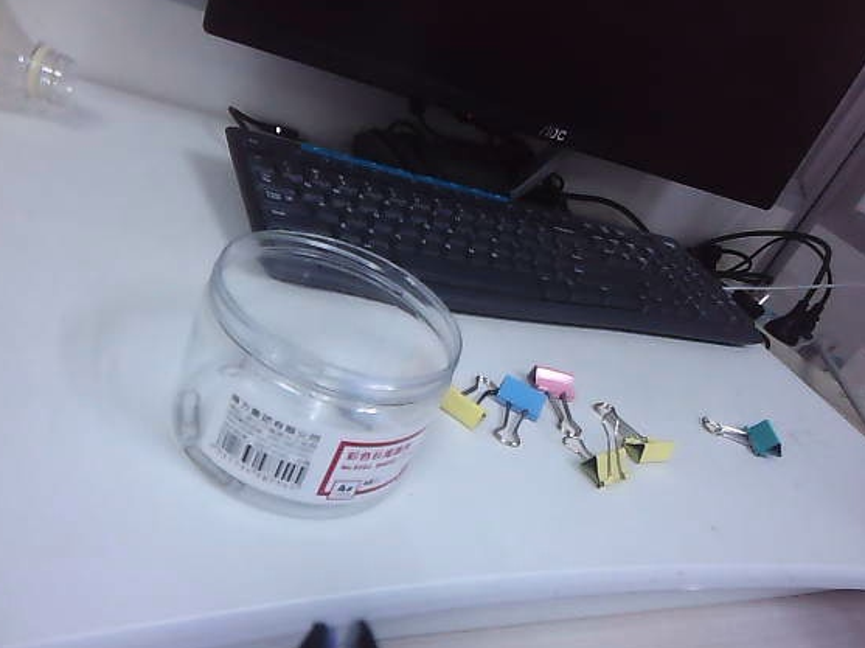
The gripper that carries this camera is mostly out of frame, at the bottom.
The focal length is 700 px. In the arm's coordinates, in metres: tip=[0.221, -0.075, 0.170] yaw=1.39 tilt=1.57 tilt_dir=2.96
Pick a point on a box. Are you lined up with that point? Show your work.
Box: at (314, 375)
Spot straight below the gripper: below the picture
Error right in the picture ~ -0.010 m
Error up in the picture ~ 0.129 m
Picture right, in the arm's axes = (cos(yaw), sin(yaw)) = (cos(1.39), sin(1.39)) = (0.180, 0.984)
Picture up, in the arm's axes = (-sin(yaw), cos(yaw)) = (-0.984, 0.180)
Move = error right * picture right + error up * picture up = -0.010 * (0.180, 0.984) + 0.129 * (-0.984, 0.180) = (-0.129, 0.013) m
New position = tip + move = (0.221, -0.075) + (-0.129, 0.013) = (0.092, -0.062) m
Length of the move = sqrt((-0.129)**2 + 0.013**2) = 0.130 m
Lined up (within 0.02 m)? 0.130 >= 0.02, so no
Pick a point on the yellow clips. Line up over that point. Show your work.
Yellow clips: at (607, 463)
Spot straight below the gripper: below the picture
Error right in the picture ~ 0.150 m
Error up in the picture ~ 0.228 m
Picture right, in the arm's axes = (cos(yaw), sin(yaw)) = (cos(1.39), sin(1.39)) = (0.180, 0.984)
Picture up, in the arm's axes = (-sin(yaw), cos(yaw)) = (-0.984, 0.180)
Move = error right * picture right + error up * picture up = 0.150 * (0.180, 0.984) + 0.228 * (-0.984, 0.180) = (-0.197, 0.189) m
New position = tip + move = (0.221, -0.075) + (-0.197, 0.189) = (0.024, 0.114) m
Length of the move = sqrt((-0.197)**2 + 0.189**2) = 0.273 m
Lined up before the move (within 0.02 m)? 0.273 >= 0.02, so no
